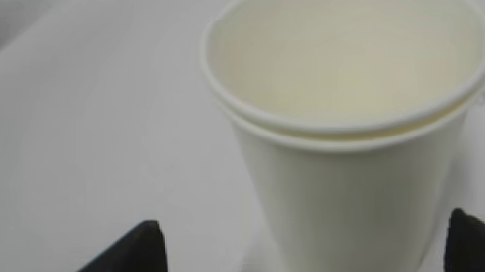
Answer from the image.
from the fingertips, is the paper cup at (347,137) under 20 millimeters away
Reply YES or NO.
NO

